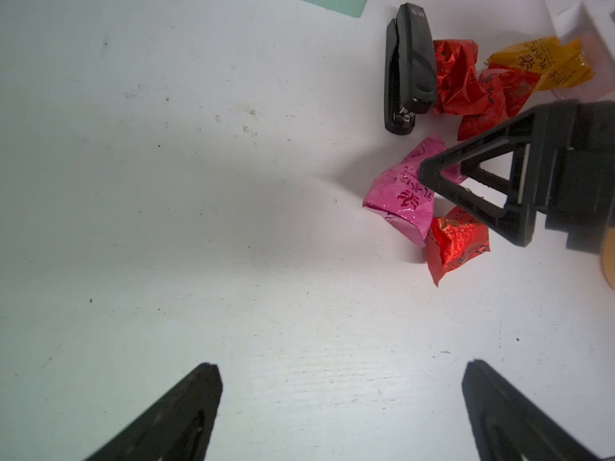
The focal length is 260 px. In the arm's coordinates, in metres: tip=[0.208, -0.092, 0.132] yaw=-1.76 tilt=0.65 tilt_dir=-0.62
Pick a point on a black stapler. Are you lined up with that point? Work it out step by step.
Black stapler: at (408, 67)
Spot straight below the gripper: (300, 310)
Gap right in the image ~ 0.081 m
Gap up in the image ~ 0.189 m
Image right, in the arm's axes = (cos(yaw), sin(yaw)) = (cos(-1.76), sin(-1.76)) = (-0.188, -0.982)
Image up, in the arm's axes = (-sin(yaw), cos(yaw)) = (0.982, -0.188)
Move = gap right * image right + gap up * image up = 0.081 * (-0.188, -0.982) + 0.189 * (0.982, -0.188) = (0.170, -0.115) m
New position = tip + move = (0.208, -0.092) + (0.170, -0.115) = (0.378, -0.207) m
Length of the move = sqrt(0.170**2 + (-0.115)**2) = 0.205 m
Lined up (within 0.02 m)? 0.205 >= 0.02, so no
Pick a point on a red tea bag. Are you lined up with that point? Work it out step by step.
Red tea bag: at (455, 244)
Spot straight below the gripper: (300, 310)
Gap right in the image ~ 0.119 m
Gap up in the image ~ 0.050 m
Image right, in the arm's axes = (cos(yaw), sin(yaw)) = (cos(-1.76), sin(-1.76)) = (-0.188, -0.982)
Image up, in the arm's axes = (-sin(yaw), cos(yaw)) = (0.982, -0.188)
Move = gap right * image right + gap up * image up = 0.119 * (-0.188, -0.982) + 0.050 * (0.982, -0.188) = (0.027, -0.126) m
New position = tip + move = (0.208, -0.092) + (0.027, -0.126) = (0.235, -0.218) m
Length of the move = sqrt(0.027**2 + (-0.126)**2) = 0.129 m
Lined up (within 0.02 m)? 0.129 >= 0.02, so no
